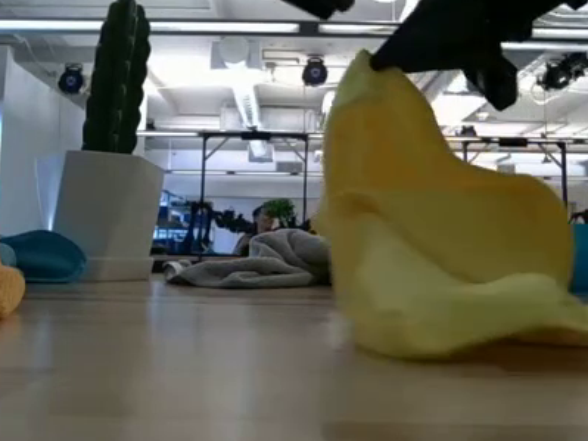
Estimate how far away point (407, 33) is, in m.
0.332
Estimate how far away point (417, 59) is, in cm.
33.7
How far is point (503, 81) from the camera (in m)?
0.362
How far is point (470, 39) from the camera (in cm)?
33.3
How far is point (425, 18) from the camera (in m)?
0.331
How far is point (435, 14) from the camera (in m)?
0.328
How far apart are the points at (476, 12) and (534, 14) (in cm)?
5.0
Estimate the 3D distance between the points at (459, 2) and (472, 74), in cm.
11.7
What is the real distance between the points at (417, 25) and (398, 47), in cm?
1.9
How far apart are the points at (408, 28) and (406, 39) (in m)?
0.008
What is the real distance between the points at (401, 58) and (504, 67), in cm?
9.3
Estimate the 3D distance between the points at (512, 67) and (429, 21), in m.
0.085
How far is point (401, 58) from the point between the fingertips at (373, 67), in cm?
2.2
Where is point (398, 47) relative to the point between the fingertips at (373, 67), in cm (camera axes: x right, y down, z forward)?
1.5, -0.9, -1.5
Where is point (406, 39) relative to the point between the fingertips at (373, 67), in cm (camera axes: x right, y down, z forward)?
1.9, -1.5, -1.6
